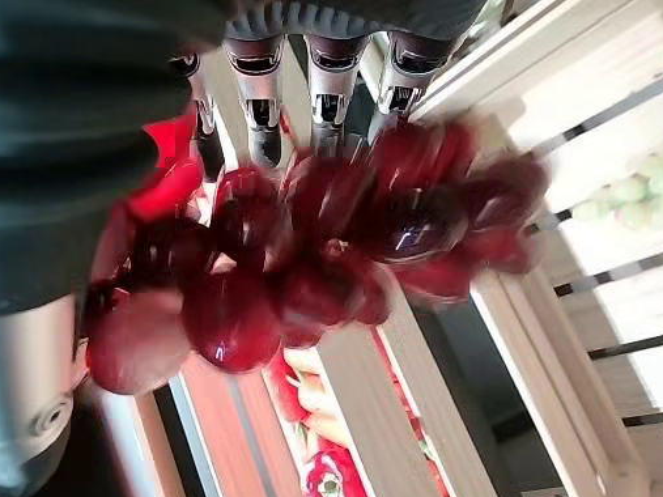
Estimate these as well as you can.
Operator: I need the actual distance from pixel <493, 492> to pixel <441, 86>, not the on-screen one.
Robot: ~375 mm
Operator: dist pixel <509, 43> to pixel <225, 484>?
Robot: ~644 mm
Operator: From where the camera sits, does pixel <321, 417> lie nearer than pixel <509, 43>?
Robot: No
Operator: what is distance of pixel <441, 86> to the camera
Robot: ~392 mm
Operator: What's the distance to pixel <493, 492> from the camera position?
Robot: ~387 mm
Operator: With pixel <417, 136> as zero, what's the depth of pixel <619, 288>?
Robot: ~330 mm
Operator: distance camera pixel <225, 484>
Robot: ~596 mm
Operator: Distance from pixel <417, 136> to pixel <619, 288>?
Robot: ~434 mm
